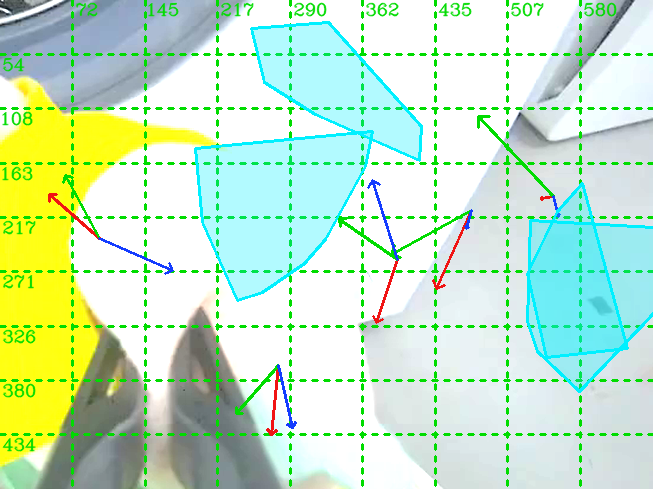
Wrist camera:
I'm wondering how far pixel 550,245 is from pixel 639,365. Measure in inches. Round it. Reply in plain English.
Around 6 inches.
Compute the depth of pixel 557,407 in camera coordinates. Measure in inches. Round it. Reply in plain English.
The camera is 24 inches from pixel 557,407.
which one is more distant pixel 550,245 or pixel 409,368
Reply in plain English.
Pixel 550,245 sits farther back.
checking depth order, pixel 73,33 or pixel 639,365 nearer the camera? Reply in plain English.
I'd say pixel 73,33.
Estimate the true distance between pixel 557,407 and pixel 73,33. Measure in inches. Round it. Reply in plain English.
Roughly 21 inches.
